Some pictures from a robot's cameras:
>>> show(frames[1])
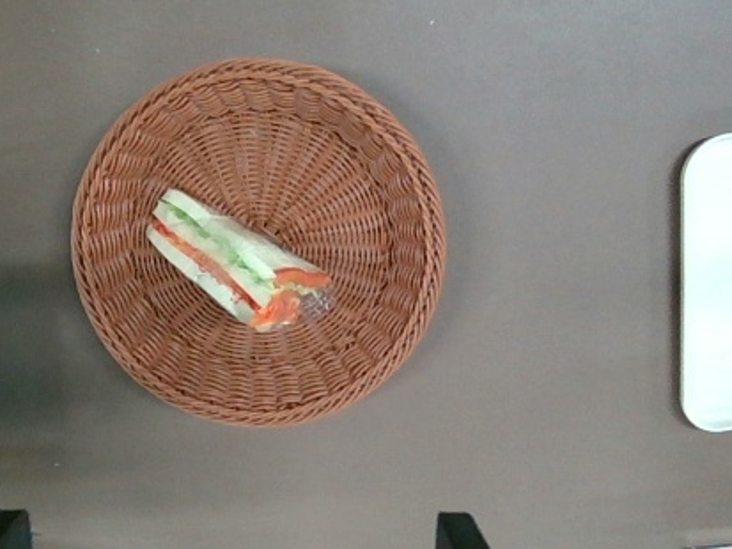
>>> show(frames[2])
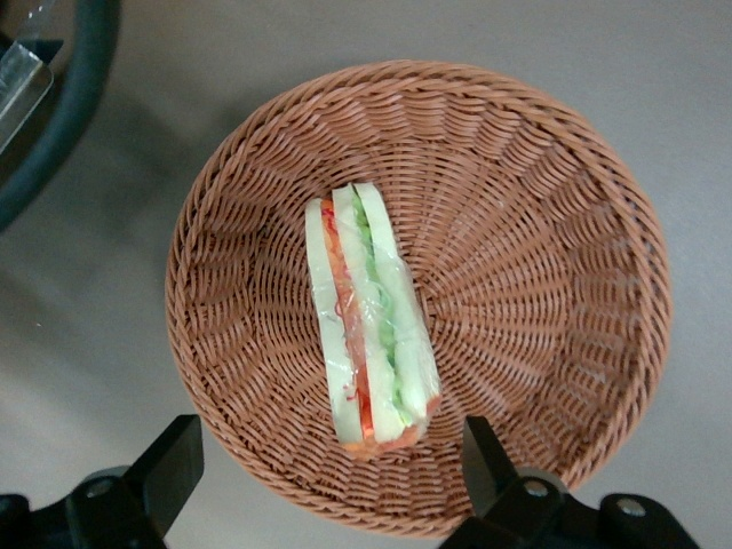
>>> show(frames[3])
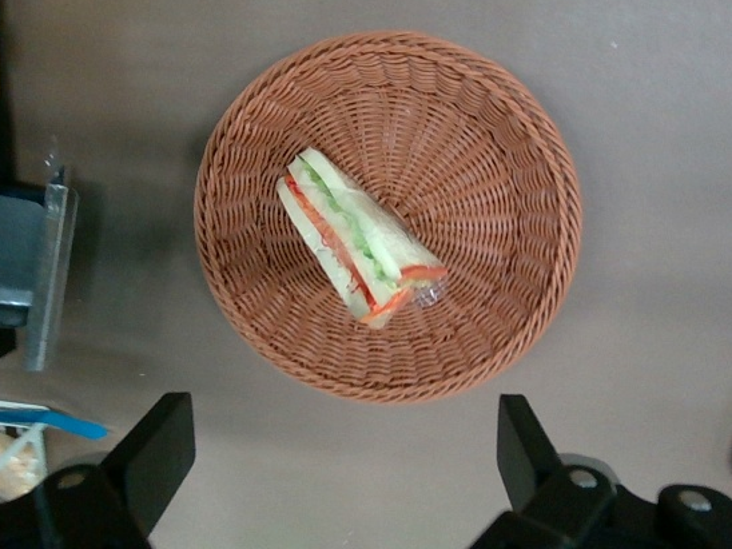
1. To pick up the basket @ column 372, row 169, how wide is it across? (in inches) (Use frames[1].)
Roughly 11.5 inches.
